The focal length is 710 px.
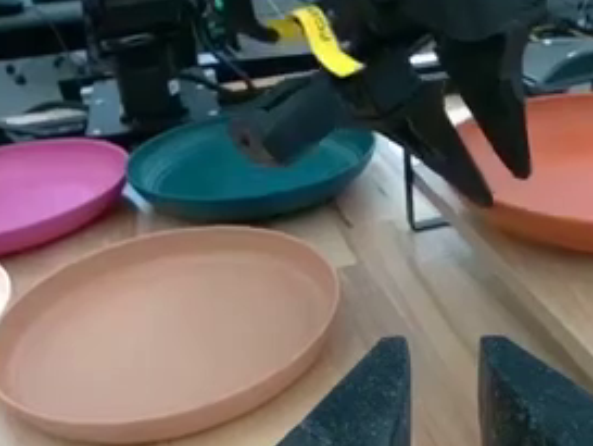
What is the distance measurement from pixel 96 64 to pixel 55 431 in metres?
0.45

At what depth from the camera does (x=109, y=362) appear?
15.15 inches

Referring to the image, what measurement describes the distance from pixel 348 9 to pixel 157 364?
8.20 inches

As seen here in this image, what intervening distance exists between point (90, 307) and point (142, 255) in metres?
0.06

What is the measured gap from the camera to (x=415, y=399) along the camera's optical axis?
1.070ft

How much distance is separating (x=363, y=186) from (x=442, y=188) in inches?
5.55

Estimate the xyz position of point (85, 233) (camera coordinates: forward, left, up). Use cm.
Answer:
(53.7, 15.2, -0.9)

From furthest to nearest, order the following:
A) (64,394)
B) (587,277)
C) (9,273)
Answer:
(9,273) > (64,394) > (587,277)

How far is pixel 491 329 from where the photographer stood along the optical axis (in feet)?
1.20

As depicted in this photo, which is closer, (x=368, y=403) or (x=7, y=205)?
(x=368, y=403)

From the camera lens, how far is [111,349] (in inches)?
15.64

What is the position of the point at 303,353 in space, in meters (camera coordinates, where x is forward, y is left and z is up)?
(0.344, -0.004, -0.064)

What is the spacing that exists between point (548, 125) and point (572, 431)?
410mm

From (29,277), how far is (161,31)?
0.29 metres

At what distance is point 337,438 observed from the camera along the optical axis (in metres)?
0.07

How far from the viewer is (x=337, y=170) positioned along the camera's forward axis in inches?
22.01

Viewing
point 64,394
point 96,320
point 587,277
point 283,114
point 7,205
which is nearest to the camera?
point 283,114

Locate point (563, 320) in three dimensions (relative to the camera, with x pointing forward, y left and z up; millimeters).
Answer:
(289, -116, -42)

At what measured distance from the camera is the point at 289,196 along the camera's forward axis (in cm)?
49.8

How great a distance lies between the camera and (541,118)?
446 mm

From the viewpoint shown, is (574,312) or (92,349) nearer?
(574,312)

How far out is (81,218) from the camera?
531 millimetres

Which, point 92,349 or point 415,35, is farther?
point 92,349
